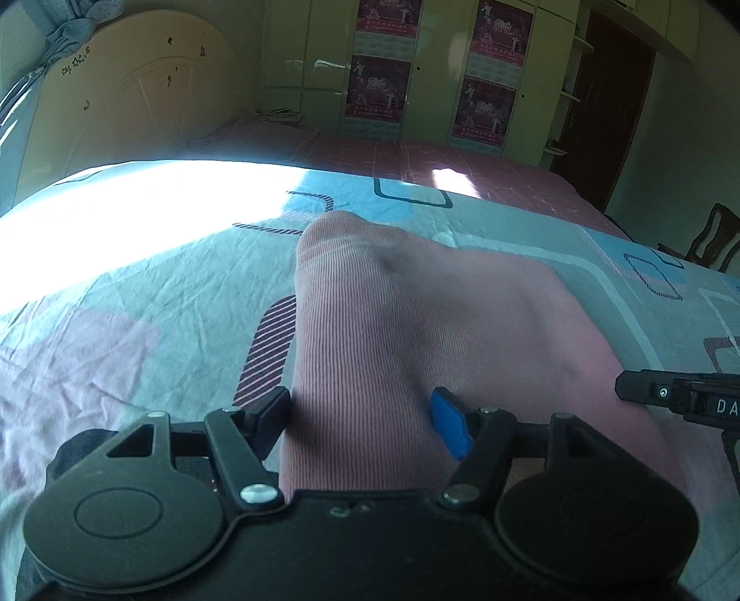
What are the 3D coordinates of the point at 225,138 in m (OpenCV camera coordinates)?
(-0.613, -0.784, 1.314)

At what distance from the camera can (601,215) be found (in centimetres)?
126.0

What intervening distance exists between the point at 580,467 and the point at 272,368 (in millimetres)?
183

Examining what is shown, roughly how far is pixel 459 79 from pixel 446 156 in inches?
35.83

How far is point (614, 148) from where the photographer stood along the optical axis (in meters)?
2.366

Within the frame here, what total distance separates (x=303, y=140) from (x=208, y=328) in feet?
5.241

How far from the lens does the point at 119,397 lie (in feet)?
0.546

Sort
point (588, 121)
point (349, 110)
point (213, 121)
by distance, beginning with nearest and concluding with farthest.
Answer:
point (213, 121) → point (349, 110) → point (588, 121)

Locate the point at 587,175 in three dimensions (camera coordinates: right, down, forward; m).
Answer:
(2.178, -1.329, 2.595)

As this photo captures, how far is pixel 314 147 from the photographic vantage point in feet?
4.907

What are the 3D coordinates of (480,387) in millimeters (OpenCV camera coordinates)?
(62, 39, 169)

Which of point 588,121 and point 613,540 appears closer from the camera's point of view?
point 613,540

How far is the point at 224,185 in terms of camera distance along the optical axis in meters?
0.401

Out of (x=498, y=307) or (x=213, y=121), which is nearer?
(x=498, y=307)

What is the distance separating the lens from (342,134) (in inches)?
84.67

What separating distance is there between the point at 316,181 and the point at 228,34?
5.284 feet

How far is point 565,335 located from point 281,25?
244.1 cm

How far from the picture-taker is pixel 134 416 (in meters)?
0.161

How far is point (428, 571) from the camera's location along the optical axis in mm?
41

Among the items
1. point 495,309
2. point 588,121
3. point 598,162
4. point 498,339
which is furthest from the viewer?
point 598,162

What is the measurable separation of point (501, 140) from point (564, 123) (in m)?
0.928

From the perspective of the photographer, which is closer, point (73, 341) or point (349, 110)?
point (73, 341)

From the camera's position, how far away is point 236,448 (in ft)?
0.250
